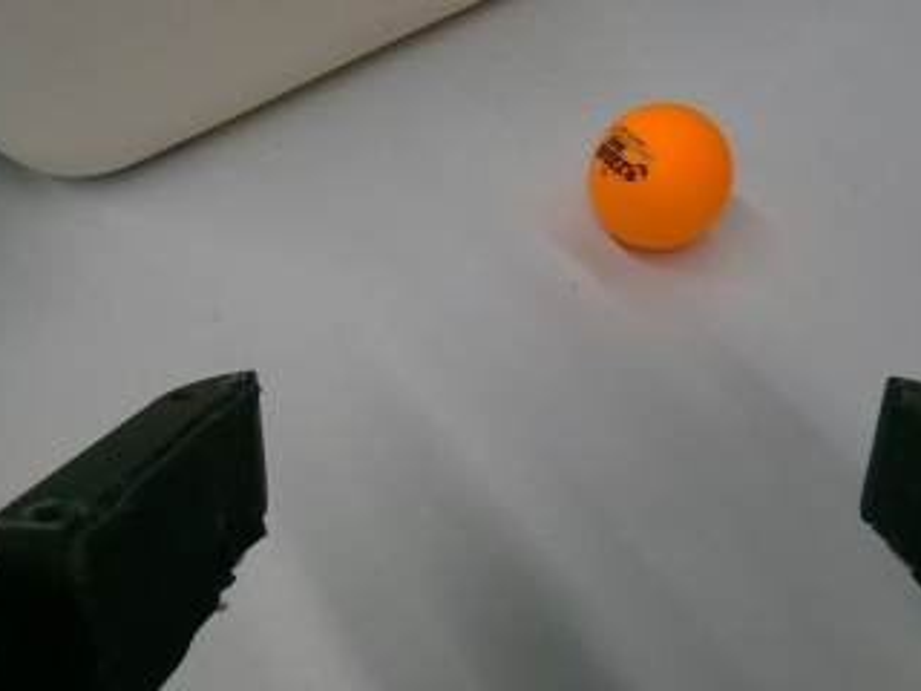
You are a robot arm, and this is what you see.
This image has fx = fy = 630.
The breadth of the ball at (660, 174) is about 3.8 cm.
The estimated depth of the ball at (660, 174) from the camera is 16.1 cm.
